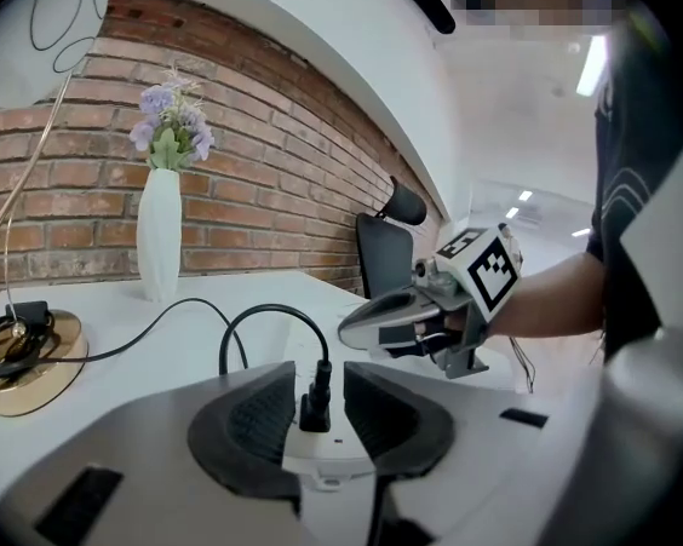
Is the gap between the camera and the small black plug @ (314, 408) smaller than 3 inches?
no
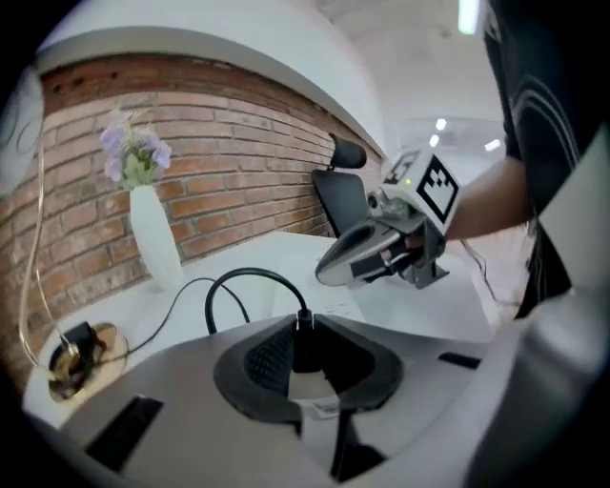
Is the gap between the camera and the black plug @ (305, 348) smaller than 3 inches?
no
